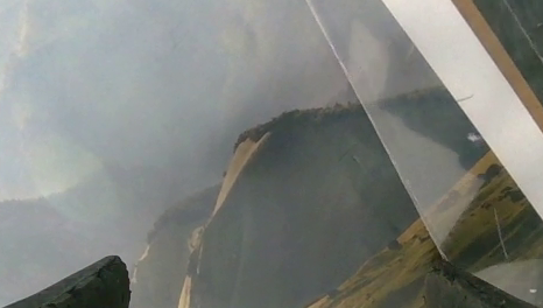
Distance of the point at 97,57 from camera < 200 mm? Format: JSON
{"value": true}
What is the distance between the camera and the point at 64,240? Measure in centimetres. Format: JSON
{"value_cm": 19.7}
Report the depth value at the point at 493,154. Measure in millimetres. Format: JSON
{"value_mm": 128}
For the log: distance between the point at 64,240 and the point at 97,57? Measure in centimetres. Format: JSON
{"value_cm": 8.3}
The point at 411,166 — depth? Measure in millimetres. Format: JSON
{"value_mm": 137}
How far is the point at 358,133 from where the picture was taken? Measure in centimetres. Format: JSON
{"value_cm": 13.7}
